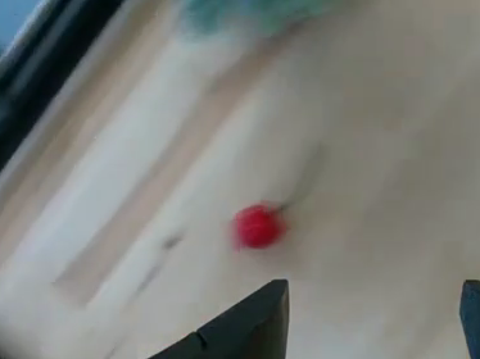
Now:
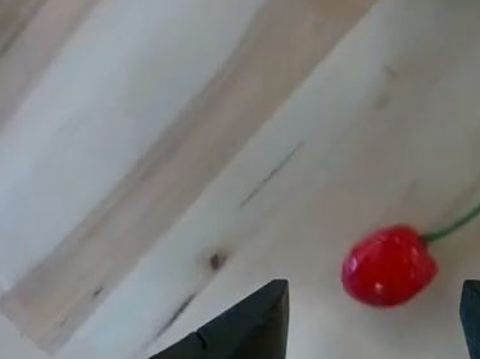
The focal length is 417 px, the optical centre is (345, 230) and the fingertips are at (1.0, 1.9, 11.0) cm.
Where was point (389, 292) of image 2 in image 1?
[260, 240]
